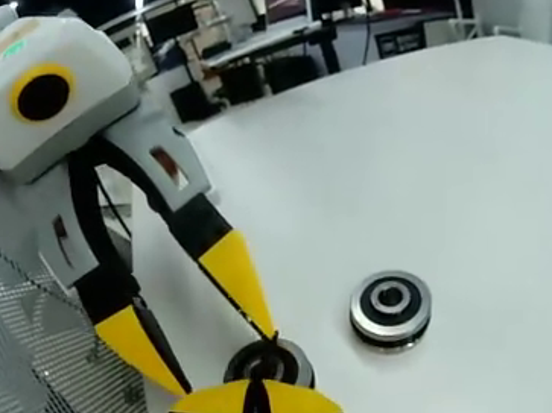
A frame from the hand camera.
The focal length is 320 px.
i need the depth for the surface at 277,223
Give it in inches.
The surface at 277,223 sits about 10.1 inches away.

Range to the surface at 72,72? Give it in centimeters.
I'd estimate 9.6 centimeters.

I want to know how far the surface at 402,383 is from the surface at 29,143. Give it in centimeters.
approx 19.4 centimeters

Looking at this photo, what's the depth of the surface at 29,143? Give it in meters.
Depth: 0.098 meters.

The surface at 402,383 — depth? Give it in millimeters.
127 millimeters from the camera.

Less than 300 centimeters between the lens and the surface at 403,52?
Yes.

